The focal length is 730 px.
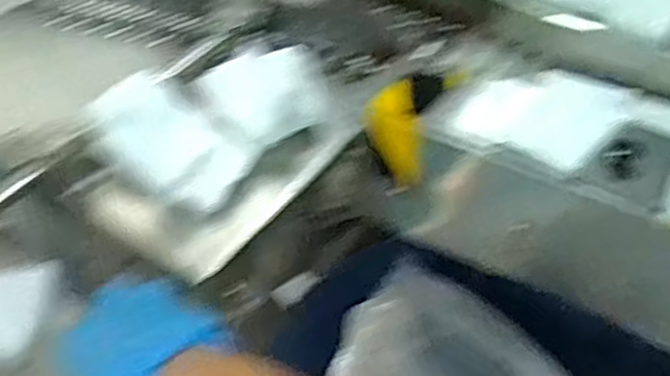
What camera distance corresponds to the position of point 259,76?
0.66 meters

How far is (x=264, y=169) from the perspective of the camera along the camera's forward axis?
0.67 meters

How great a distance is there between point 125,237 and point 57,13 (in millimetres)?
384

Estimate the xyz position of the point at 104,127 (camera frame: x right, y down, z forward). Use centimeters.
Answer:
(-19.0, -5.0, 60.7)

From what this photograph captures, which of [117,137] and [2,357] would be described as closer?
[2,357]

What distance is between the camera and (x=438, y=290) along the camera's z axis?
857mm

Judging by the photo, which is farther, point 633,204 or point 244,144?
point 244,144

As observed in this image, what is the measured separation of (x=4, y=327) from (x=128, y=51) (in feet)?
1.31

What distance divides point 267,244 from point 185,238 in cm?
67.5

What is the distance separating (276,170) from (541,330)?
717 mm

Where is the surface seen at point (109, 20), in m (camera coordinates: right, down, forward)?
(-0.266, -0.197, 0.868)

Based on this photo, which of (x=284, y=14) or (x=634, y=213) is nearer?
(x=634, y=213)

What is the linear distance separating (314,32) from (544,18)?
0.24 metres

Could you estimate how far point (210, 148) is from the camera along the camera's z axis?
2.053ft

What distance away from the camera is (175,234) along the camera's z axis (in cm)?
62.4

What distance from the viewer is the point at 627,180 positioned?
1.861 feet

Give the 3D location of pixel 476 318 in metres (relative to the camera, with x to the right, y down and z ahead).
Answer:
(0.158, 0.145, 0.821)

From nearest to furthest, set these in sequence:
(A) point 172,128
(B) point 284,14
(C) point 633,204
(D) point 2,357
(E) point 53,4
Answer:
1. (D) point 2,357
2. (C) point 633,204
3. (A) point 172,128
4. (B) point 284,14
5. (E) point 53,4

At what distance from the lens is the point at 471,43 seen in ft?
2.55

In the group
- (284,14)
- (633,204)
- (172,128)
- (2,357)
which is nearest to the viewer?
(2,357)

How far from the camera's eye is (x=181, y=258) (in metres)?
0.61

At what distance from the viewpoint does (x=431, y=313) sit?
886mm

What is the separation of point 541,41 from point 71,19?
0.54 m
